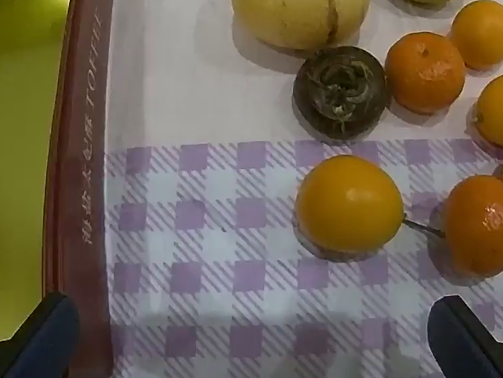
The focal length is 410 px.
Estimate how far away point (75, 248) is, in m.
0.13
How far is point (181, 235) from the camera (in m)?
0.17
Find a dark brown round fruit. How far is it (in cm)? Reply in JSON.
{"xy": [342, 89], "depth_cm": 16.8}
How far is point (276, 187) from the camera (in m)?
0.17
